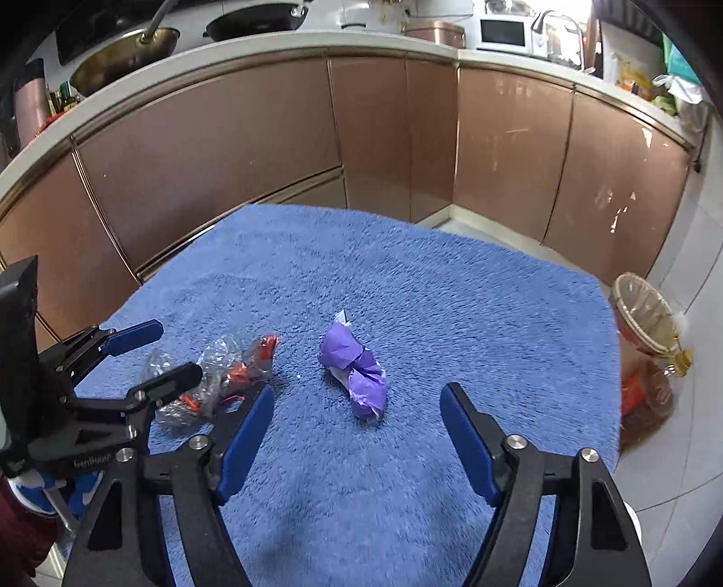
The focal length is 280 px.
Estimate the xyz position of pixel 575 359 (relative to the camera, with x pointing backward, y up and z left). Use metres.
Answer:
(-0.187, -0.040, -0.191)

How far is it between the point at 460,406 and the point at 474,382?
11.2cm

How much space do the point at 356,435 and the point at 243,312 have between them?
0.17m

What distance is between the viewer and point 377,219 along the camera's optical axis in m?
0.35

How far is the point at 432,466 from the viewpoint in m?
0.16

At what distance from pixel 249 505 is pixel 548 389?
235 mm

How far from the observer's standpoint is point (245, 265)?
1.053 feet

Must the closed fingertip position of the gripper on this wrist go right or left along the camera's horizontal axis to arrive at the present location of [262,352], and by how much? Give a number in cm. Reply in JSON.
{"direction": "left", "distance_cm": 6.6}

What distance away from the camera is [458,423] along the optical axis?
91mm

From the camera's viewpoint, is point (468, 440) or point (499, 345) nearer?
point (468, 440)

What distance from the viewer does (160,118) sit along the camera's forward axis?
1.015ft

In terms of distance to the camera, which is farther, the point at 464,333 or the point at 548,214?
the point at 548,214

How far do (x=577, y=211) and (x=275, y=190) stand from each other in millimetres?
979

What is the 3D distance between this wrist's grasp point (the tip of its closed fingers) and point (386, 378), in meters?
0.08

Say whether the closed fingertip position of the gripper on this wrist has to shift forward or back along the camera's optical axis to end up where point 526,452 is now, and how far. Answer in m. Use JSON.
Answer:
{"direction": "back", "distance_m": 0.065}

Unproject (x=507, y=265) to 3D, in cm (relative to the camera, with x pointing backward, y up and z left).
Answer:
(-26.9, 5.3, -16.3)

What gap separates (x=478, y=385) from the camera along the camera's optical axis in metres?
0.19

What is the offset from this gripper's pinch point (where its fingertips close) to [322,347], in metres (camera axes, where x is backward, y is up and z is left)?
(-0.062, 0.014, 0.025)

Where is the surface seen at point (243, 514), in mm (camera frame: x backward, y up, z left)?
(-139, -135, 77)

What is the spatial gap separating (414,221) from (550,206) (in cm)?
54.4

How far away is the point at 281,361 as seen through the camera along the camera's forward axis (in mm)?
223

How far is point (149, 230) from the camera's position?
41.7 centimetres

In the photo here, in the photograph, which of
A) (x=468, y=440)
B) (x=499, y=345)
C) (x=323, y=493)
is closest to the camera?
(x=468, y=440)

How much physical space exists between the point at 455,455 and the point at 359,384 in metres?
0.08

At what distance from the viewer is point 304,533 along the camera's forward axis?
13.2 centimetres

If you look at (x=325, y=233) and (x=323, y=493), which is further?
(x=325, y=233)

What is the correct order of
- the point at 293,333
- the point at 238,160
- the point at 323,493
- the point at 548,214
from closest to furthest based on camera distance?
the point at 323,493
the point at 293,333
the point at 238,160
the point at 548,214
